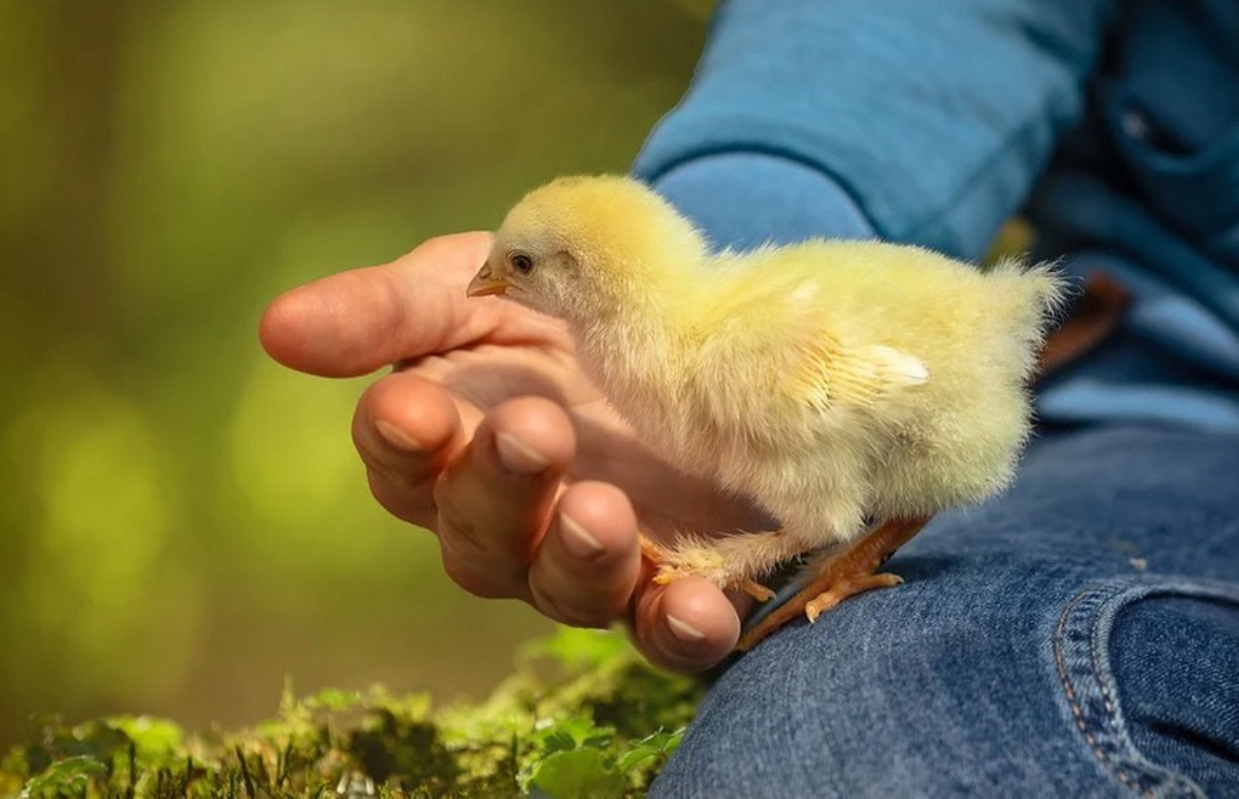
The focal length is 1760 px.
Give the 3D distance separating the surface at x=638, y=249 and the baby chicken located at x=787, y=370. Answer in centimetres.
4.3
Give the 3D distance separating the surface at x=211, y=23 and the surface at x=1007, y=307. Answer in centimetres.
28.1
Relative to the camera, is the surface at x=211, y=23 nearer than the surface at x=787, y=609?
no
